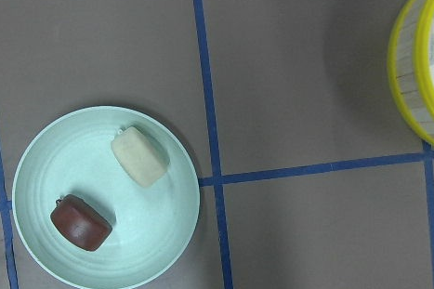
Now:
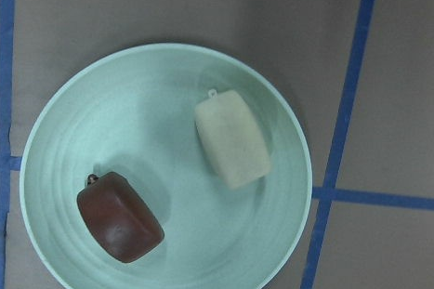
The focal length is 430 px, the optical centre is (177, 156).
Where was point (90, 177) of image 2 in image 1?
[57, 201]
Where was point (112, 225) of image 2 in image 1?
[75, 227]
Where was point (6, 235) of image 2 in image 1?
[13, 254]
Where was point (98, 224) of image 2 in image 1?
[65, 228]
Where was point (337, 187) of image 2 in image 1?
[223, 174]
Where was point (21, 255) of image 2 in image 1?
[26, 266]
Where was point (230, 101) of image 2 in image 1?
[131, 134]
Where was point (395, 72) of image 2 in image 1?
[235, 93]
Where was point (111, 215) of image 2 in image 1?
[71, 218]
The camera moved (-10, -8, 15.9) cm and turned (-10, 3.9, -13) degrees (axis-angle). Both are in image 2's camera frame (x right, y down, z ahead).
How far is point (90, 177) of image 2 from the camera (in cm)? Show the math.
In image 1: (57, 201)
Lens distortion: small
With the camera's turn undone = (57, 201) rotated by (10, -3.9, 13) degrees = (26, 94)
Shift in y = 94 - 177 = -83 px
Pixels from centre = 94 - 156 = -62 px
Depth = (focal length × move down - pixels from centre × move ahead) / shift = (430 × (-8) - (-62) × 15.9) / (-83) = (-3440 - (-985.8)) / (-83) = -2454.2 / (-83) = 29.6 cm
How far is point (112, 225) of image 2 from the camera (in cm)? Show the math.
In image 1: (75, 227)
Lens distortion: small
With the camera's turn undone = (75, 227) rotated by (10, -3.9, 13) degrees = (40, 124)
Shift in y = 124 - 225 = -101 px
Pixels from centre = 124 - 156 = -32 px
Depth = (focal length × move down - pixels from centre × move ahead) / shift = (430 × (-8) - (-32) × 15.9) / (-101) = (-3440 - (-508.8)) / (-101) = -2931.2 / (-101) = 29.0 cm
